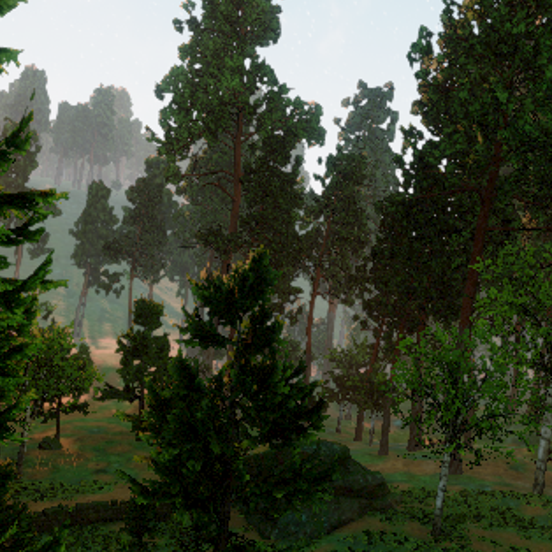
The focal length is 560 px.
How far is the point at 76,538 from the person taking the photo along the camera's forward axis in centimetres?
2700

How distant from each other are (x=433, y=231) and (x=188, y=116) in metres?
29.8

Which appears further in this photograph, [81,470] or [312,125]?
[312,125]

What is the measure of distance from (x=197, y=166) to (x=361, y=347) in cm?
3354

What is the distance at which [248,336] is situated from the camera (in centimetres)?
1905

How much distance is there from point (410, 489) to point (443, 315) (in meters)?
14.0

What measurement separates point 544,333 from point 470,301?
9403 millimetres

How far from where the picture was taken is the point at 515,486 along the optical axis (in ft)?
118

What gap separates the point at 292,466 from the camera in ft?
58.7

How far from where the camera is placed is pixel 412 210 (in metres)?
45.2

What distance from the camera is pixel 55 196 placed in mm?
8986

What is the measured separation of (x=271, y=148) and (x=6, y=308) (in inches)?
2212

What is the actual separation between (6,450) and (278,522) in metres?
23.0

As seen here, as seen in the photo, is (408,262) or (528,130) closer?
(528,130)

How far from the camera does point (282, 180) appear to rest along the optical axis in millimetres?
61866

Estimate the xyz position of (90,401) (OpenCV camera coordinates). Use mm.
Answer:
(-20517, 14223, 62587)

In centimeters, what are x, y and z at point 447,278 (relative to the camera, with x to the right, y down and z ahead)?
(1401, 36, 4528)

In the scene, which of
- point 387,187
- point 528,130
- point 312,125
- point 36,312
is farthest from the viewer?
point 387,187

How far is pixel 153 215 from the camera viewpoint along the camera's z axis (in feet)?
256

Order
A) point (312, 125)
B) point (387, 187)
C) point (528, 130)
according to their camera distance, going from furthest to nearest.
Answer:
1. point (387, 187)
2. point (312, 125)
3. point (528, 130)

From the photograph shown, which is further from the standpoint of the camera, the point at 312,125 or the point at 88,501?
the point at 312,125

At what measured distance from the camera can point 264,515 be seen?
29.5m

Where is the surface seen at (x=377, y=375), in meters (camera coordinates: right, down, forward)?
(9.77, 9.66, 52.75)
